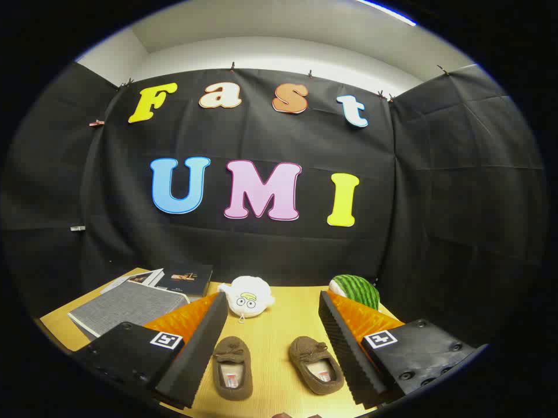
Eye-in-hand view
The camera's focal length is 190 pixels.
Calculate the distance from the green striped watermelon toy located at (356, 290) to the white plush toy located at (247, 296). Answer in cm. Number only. 34.4
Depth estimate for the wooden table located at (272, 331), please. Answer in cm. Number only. 46.2
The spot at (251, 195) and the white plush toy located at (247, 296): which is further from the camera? spot at (251, 195)
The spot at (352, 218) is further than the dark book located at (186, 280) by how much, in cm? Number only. 42.3
